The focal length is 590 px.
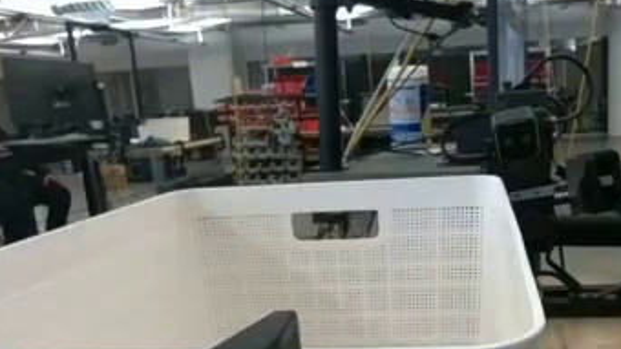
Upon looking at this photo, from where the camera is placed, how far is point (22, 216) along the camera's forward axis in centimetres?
386.3

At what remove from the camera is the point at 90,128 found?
393.0 cm

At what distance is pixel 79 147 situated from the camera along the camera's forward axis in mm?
3805

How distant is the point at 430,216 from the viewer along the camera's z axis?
500 mm

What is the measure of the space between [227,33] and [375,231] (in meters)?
4.49

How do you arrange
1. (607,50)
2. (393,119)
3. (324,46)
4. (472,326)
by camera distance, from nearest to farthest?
(472,326), (324,46), (393,119), (607,50)

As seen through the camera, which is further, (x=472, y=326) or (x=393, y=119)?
(x=393, y=119)

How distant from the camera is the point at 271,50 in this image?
4839mm

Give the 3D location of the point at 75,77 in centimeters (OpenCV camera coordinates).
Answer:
(-137.7, -56.5, 389.5)

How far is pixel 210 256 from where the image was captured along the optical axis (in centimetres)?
55.5

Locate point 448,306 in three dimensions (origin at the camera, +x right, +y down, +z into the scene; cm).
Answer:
(12.1, 11.5, 50.0)

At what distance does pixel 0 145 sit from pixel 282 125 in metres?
1.65

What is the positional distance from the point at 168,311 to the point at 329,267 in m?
0.14

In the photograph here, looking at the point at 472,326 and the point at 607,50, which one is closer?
the point at 472,326

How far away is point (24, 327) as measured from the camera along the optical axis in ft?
1.18

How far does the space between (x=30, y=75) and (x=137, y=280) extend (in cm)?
370.9

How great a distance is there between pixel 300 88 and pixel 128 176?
4.288ft

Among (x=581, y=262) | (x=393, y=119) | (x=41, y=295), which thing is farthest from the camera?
(x=393, y=119)

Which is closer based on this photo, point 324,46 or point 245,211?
point 245,211

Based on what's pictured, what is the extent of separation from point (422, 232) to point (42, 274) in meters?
0.28

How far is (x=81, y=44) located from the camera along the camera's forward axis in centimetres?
490.1

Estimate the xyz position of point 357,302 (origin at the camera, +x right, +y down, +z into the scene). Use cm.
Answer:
(4.2, 11.5, 52.5)

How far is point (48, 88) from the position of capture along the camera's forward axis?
151.32 inches
